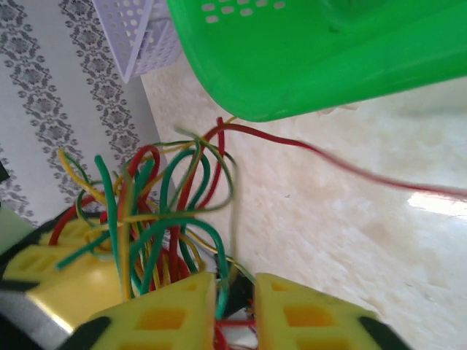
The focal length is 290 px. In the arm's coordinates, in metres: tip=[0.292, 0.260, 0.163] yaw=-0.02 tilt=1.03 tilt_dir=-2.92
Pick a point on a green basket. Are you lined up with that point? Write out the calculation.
Green basket: at (271, 60)
Going straight down, the gripper lands: right of the image
Gap right in the image ≈ -0.093 m
Gap up in the image ≈ 0.038 m
Image right, in the arm's axes = (cos(yaw), sin(yaw)) = (cos(-0.02), sin(-0.02)) = (1.000, -0.020)
Image up, in the arm's axes = (-sin(yaw), cos(yaw)) = (0.020, 1.000)
Move = gap right × image right + gap up × image up = -0.093 × (1.000, -0.020) + 0.038 × (0.020, 1.000) = (-0.092, 0.040) m
Goal = tip + move = (0.292, 0.260) + (-0.092, 0.040) = (0.200, 0.300) m
Distance to move = √((-0.092)² + 0.040²) = 0.100 m
Lined up (within 0.02 m)? 0.100 ≥ 0.02, so no
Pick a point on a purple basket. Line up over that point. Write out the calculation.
Purple basket: at (140, 32)
Going straight down, the gripper lands: right of the image
Gap right in the image ≈ -0.280 m
Gap up in the image ≈ 0.027 m
Image right, in the arm's axes = (cos(yaw), sin(yaw)) = (cos(-0.02), sin(-0.02)) = (1.000, -0.020)
Image up, in the arm's axes = (-sin(yaw), cos(yaw)) = (0.020, 1.000)
Move = gap right × image right + gap up × image up = -0.280 × (1.000, -0.020) + 0.027 × (0.020, 1.000) = (-0.279, 0.033) m
Goal = tip + move = (0.292, 0.260) + (-0.279, 0.033) = (0.013, 0.293) m
Distance to move = √((-0.279)² + 0.033²) = 0.281 m
Lined up before moving (within 0.02 m)? 0.281 ≥ 0.02, so no
